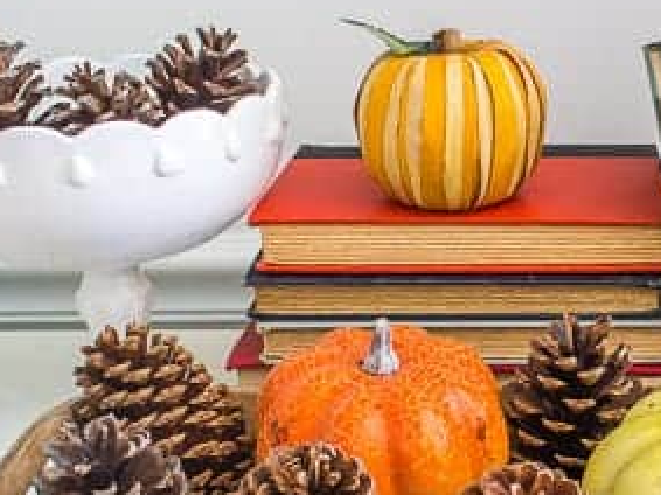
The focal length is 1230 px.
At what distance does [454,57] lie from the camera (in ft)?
2.28

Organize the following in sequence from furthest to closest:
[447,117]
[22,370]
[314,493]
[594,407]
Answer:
[22,370] > [447,117] > [594,407] > [314,493]

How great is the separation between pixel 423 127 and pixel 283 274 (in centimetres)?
12

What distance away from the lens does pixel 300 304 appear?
71 centimetres

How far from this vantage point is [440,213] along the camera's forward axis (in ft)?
2.34

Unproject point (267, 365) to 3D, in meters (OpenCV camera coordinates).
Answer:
(-0.04, 0.07, 0.73)

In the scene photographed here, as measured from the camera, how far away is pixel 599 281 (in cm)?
69

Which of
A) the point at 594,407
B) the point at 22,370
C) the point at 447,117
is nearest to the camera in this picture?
the point at 594,407

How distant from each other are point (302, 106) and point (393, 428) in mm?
443

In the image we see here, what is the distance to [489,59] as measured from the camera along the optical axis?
699mm

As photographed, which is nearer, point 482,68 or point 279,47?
point 482,68

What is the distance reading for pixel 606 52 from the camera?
887 mm

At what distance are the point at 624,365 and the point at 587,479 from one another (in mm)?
72

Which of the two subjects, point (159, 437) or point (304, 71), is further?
point (304, 71)

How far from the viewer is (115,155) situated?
25.5 inches

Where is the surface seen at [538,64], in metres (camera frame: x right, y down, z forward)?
(0.15, -0.14, 0.90)

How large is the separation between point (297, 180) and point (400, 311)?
0.41ft

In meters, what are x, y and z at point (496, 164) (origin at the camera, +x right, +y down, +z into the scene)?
(0.09, -0.05, 0.70)

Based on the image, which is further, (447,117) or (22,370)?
(22,370)

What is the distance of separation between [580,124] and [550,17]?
0.08 metres

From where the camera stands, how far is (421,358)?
57 centimetres

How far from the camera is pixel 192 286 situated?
986mm

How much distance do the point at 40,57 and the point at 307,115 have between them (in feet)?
0.65
